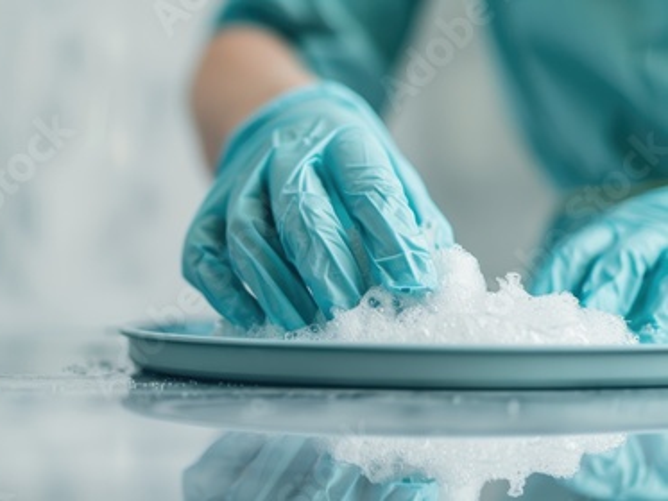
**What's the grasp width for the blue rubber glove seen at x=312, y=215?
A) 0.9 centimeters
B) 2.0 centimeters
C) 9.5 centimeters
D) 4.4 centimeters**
C

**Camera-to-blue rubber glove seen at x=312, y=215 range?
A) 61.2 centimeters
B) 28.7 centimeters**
A

